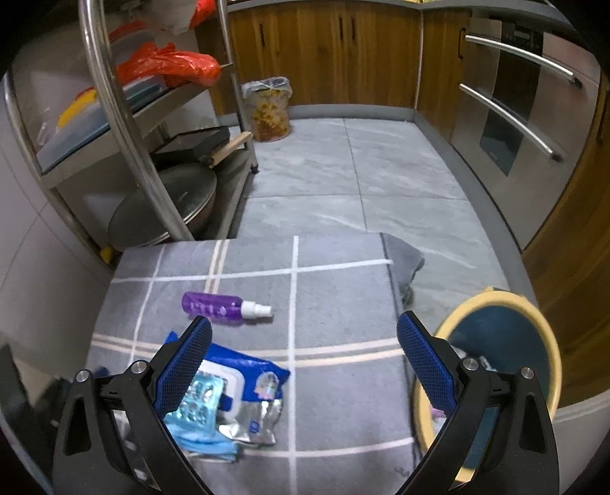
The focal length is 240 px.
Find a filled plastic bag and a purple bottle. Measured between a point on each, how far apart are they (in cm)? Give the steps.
Filled plastic bag: pixel (269, 109), depth ≈ 93.6 cm
Purple bottle: pixel (225, 305), depth ≈ 27.8 cm
Difference in the image plane ≈ 73.4 cm
Depth difference = 93.6 - 27.8 = 65.8 cm
Distance = sqrt(difference in the image plane^2 + depth difference^2) = sqrt(73.4^2 + 65.8^2) = 98.6 cm
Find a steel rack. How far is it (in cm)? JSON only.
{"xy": [126, 126], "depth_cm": 21.5}
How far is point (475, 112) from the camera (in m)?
0.558
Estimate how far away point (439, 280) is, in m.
0.553
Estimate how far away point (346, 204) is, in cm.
75.1
